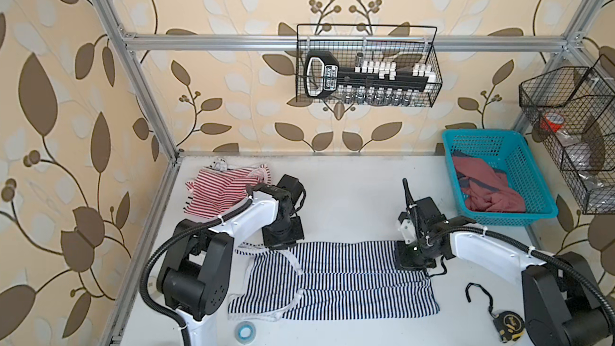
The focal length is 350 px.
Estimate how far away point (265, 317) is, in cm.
87.2
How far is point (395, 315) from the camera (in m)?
0.866
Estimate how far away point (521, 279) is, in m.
0.490
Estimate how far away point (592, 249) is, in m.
0.879
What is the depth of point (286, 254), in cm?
96.6
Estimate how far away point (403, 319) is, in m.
0.867
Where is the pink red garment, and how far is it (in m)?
(479, 197), 1.058 m
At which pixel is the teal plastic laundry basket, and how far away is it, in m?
(497, 171), 1.164 m
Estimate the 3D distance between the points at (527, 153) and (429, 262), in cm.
57.8
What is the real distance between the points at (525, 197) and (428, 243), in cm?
56.7
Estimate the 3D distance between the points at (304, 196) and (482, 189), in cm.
60.9
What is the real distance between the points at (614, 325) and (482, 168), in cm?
79.7
